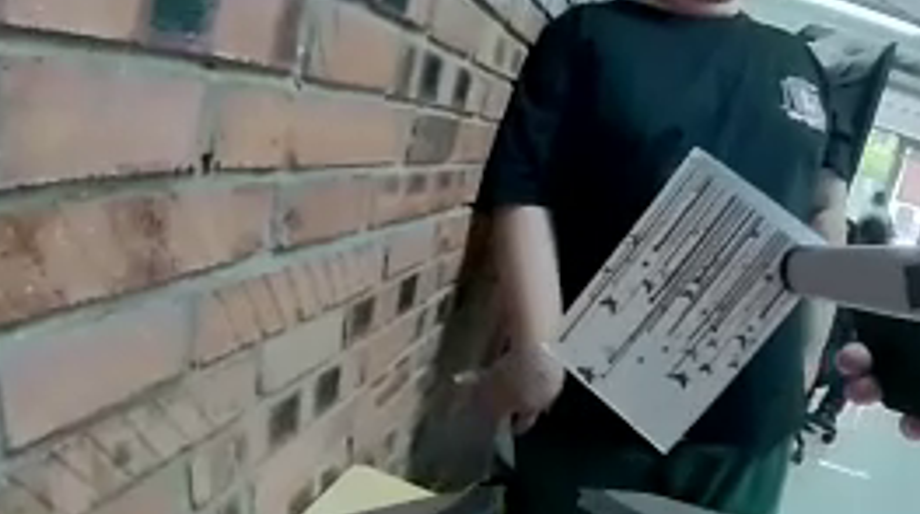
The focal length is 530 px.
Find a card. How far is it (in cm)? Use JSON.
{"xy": [687, 298], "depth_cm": 26.7}
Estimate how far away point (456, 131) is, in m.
0.602
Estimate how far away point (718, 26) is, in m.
0.757
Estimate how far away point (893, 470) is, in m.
2.303
